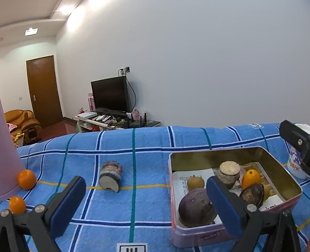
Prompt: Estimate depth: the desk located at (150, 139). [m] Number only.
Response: 0.296

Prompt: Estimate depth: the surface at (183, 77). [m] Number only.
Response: 1.304

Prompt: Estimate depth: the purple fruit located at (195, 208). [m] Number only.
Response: 0.139

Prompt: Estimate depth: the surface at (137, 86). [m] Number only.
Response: 1.681

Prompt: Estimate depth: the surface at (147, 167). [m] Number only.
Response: 0.270

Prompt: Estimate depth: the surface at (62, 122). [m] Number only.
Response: 3.691

